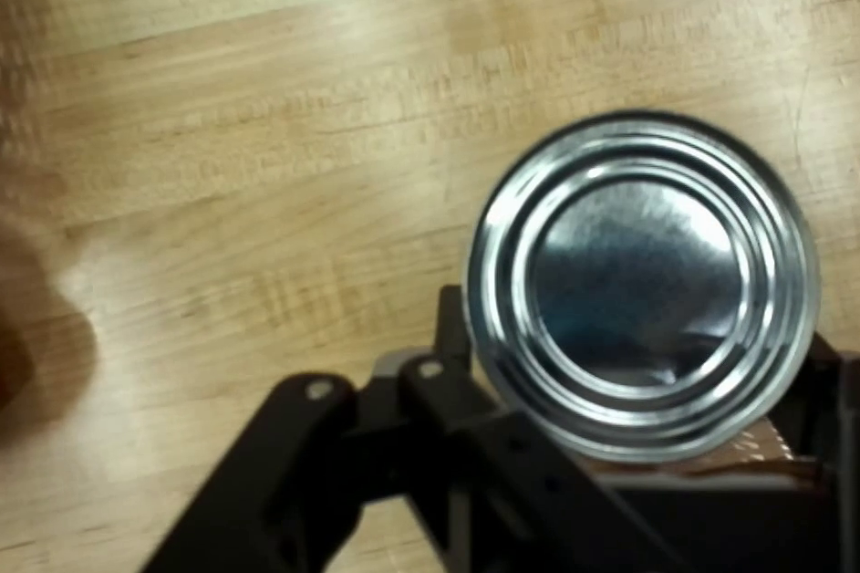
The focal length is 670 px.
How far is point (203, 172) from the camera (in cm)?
21.2
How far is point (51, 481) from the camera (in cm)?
21.1
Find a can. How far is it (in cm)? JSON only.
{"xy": [643, 283], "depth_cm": 12.3}
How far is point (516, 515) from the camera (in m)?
0.08
